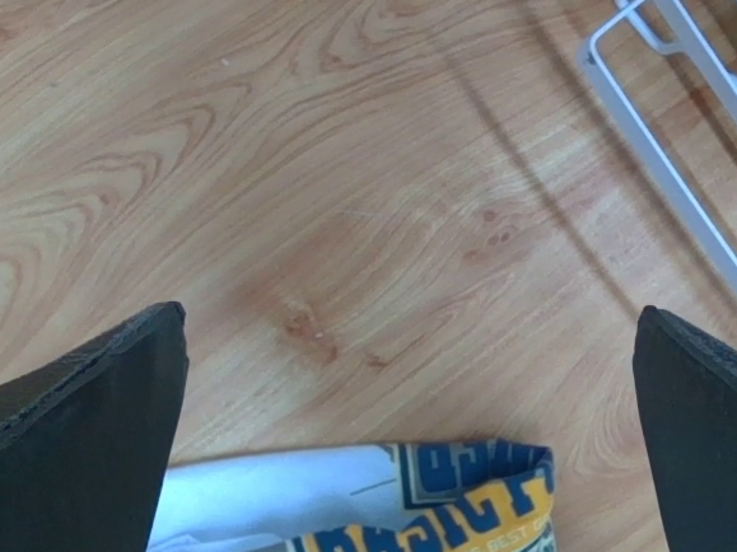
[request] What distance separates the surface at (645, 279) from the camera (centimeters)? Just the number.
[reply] 35.7
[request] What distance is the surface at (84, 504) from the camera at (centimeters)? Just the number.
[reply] 10.7
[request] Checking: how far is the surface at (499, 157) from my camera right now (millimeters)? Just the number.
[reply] 350
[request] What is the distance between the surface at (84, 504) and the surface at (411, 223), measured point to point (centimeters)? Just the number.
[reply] 25.5
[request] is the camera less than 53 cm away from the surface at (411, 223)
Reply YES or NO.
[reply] YES
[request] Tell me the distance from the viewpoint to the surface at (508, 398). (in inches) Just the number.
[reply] 14.0
